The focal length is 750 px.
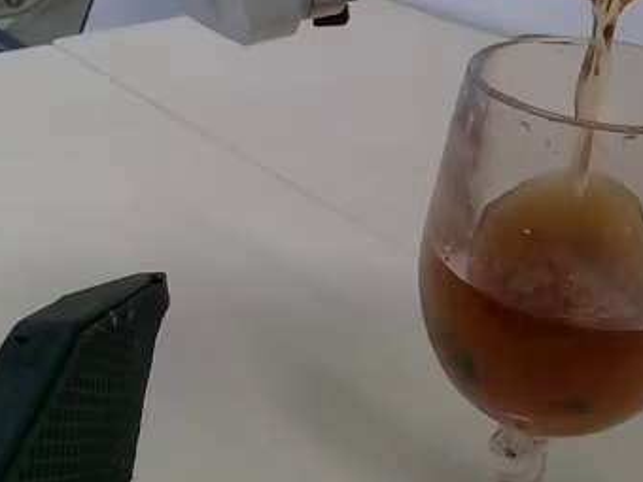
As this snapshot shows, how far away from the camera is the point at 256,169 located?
0.488m

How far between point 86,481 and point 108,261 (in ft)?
1.082

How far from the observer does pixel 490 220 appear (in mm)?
158

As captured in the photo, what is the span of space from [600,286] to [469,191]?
3.3cm

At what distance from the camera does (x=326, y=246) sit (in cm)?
41.1

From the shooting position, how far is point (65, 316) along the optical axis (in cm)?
7.8

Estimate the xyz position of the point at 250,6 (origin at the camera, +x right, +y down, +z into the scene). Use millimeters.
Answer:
(-17, -55, 175)

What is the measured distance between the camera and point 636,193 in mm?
145

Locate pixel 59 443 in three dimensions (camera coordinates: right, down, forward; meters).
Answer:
(-0.024, 0.018, 0.068)

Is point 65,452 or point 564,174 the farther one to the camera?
point 564,174

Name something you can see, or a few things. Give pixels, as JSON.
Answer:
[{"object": "drink", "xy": [596, 78]}, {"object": "wine glass", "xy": [579, 322]}]

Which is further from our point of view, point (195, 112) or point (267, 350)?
point (195, 112)

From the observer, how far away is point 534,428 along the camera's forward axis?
17.2 cm

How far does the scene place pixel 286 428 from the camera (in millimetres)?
295

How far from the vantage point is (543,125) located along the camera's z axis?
144 mm

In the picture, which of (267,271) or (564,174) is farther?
(267,271)

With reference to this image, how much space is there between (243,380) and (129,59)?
17.17 inches

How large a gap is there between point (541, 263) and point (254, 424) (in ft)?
0.574
